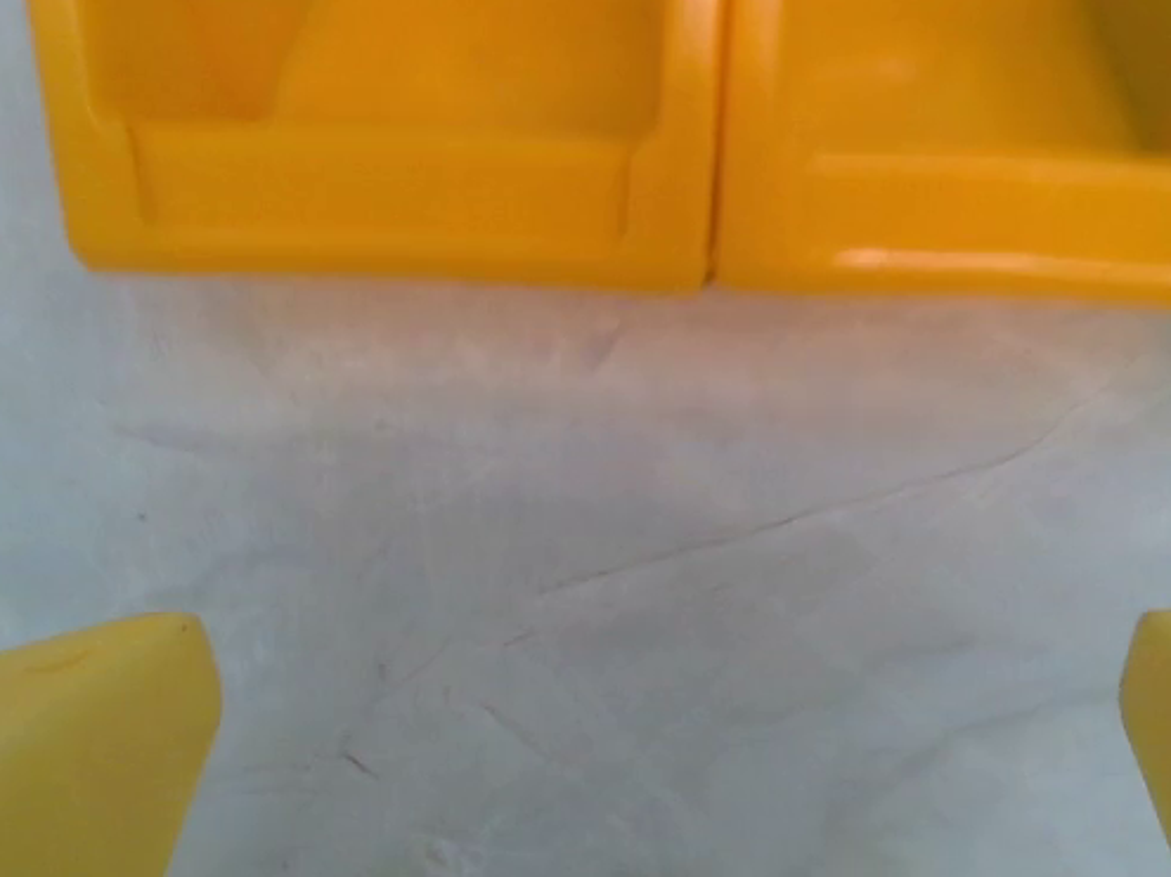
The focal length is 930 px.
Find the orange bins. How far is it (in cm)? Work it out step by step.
Position in the image: (389, 190)
Endpoints: (29, 16), (722, 16)
Apparent size = 722 - 29 = 693 px
Real size ≈ 12.2 cm
Depth = focal length * real size / apparent size = 930 * 12.2 / 693 = 16.4 cm
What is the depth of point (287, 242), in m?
0.177
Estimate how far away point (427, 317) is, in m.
0.202
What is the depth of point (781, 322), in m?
0.204
